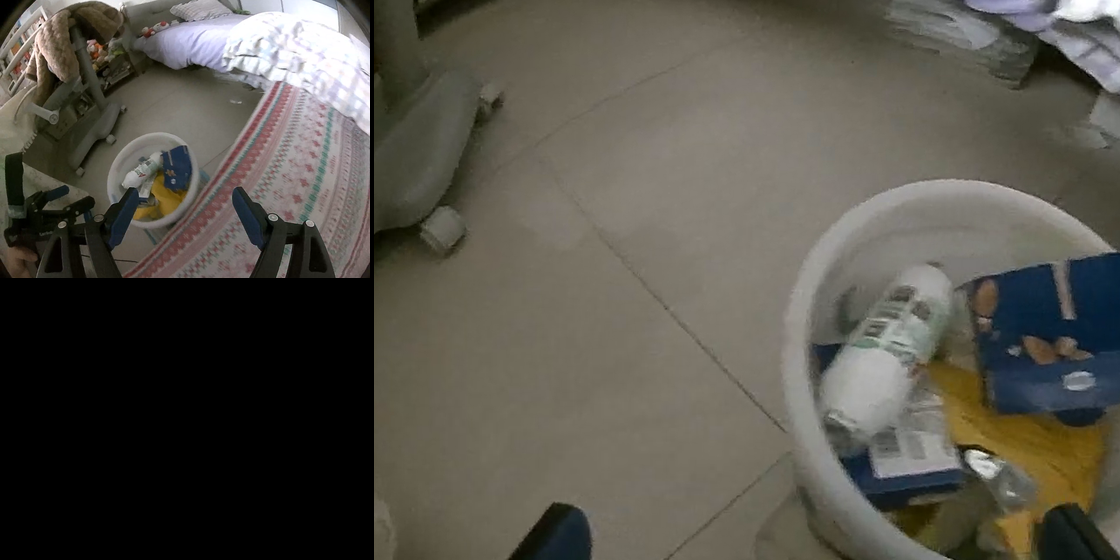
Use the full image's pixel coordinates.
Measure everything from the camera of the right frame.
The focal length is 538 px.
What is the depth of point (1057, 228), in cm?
23.8
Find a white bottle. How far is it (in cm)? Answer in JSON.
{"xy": [887, 353], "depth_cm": 22.8}
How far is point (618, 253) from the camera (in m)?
0.58
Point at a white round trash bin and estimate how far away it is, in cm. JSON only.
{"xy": [887, 230], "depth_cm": 23.8}
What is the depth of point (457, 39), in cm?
82.9
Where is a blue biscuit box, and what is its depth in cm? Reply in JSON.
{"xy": [1070, 344], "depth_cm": 23.0}
